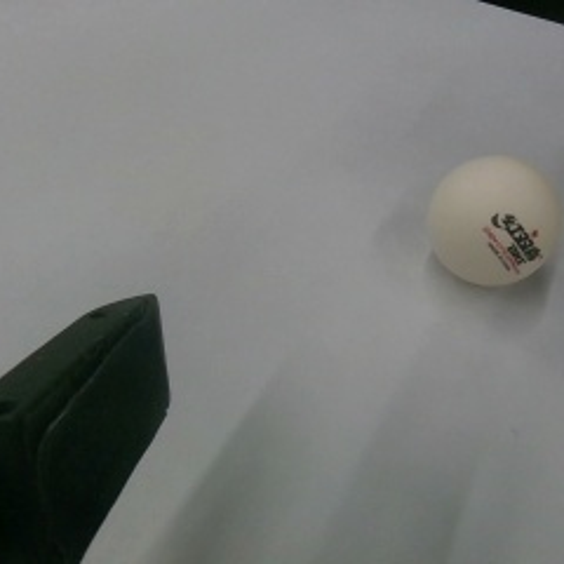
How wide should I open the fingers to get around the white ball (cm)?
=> Roughly 3.7 centimeters
